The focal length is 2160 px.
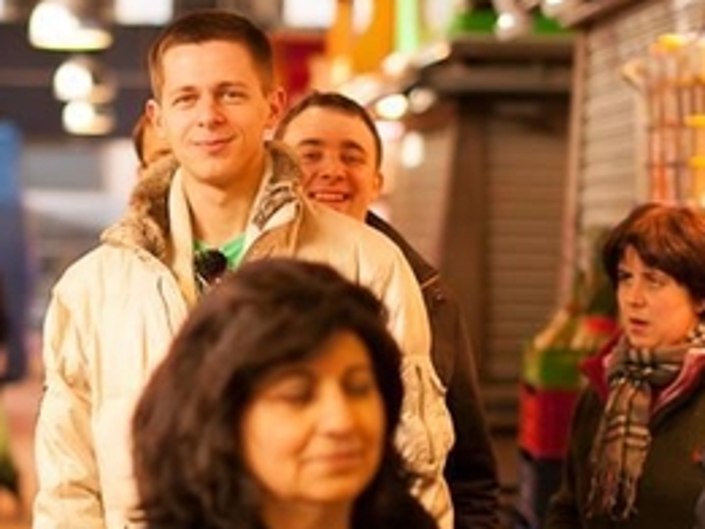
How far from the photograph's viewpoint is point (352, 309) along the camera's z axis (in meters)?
2.42

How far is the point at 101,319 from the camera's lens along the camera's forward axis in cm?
348

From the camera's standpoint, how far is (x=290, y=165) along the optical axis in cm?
361

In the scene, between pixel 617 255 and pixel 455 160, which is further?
pixel 455 160

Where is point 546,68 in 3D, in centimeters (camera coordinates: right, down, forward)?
(98, -99, 1101)

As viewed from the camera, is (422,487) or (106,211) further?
(106,211)

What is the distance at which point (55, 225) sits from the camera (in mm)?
31777

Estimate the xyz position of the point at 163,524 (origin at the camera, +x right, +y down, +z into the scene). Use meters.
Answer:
(-0.21, 0.29, 2.38)

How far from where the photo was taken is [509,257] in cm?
1096

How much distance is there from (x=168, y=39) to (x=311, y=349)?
130cm

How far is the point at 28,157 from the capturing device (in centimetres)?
3317

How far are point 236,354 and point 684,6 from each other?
5654 mm

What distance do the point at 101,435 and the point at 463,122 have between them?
7.64 m

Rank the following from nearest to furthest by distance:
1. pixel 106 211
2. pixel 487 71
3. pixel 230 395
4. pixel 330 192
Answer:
pixel 230 395 → pixel 330 192 → pixel 487 71 → pixel 106 211

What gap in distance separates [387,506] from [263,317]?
288mm

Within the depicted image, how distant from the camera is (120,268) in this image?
3510 millimetres

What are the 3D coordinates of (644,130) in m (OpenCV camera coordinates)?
(0.97, -0.45, 7.26)

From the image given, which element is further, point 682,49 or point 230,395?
point 682,49

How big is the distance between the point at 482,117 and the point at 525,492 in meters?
3.50

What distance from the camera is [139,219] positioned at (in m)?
3.55

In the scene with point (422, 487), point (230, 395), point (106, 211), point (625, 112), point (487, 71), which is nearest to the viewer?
point (230, 395)

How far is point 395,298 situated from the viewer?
3538 mm

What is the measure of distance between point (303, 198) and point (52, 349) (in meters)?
0.48
